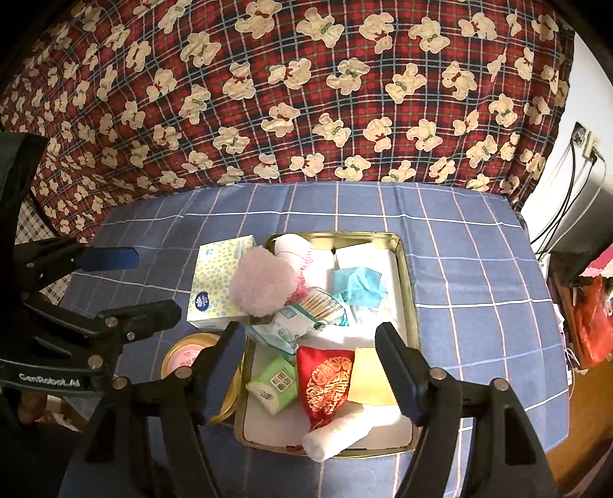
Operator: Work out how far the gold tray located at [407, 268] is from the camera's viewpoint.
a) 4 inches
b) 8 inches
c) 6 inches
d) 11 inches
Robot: d
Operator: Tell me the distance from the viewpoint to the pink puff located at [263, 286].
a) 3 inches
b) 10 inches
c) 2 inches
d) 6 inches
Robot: b
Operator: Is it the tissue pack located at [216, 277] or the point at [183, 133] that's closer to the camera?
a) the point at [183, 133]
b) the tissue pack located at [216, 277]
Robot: b
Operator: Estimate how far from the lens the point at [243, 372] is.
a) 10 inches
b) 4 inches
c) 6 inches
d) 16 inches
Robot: a
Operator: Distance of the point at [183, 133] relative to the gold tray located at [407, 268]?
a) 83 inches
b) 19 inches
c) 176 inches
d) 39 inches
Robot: b
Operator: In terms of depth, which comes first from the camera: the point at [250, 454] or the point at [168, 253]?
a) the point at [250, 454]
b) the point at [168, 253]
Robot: a
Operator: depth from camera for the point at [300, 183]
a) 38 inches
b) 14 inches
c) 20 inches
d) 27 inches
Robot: c
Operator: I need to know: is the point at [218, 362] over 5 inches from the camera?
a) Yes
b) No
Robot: b
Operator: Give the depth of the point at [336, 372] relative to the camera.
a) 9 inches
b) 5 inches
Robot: a
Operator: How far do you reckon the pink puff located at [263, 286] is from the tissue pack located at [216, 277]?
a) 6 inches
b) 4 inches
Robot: b
